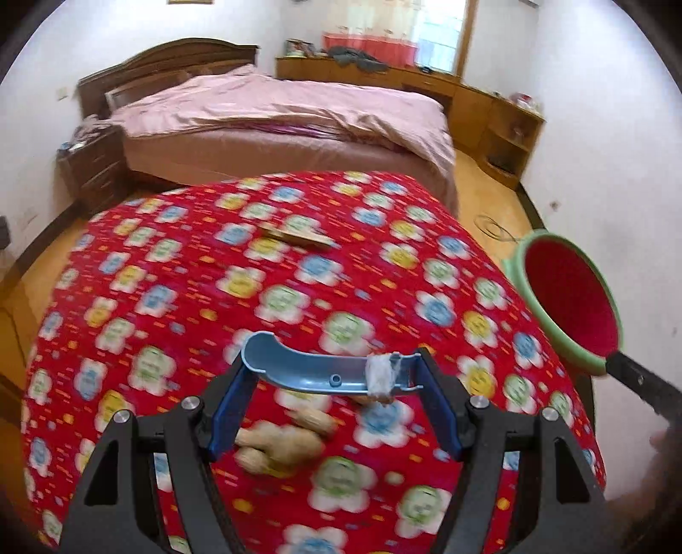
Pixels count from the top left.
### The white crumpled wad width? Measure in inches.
It's about 0.5 inches across.

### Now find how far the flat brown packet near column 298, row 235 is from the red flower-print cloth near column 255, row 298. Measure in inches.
Around 3.4 inches, point to point.

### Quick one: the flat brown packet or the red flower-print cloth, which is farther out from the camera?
The flat brown packet is more distant.

